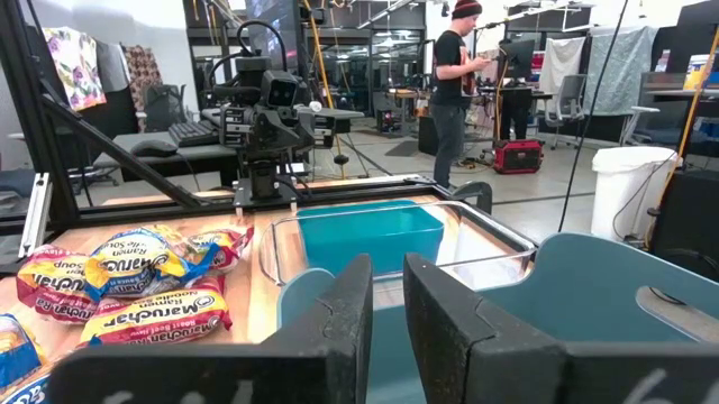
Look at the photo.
Input: Does the teal bin seen at x=390, y=233 fall outside a 20 centimetres radius around the gripper's fingertips? True or false?
Output: True
Input: which direction should the gripper slide sideways so it gets farther from the red Maruchan packet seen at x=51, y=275?
Output: right
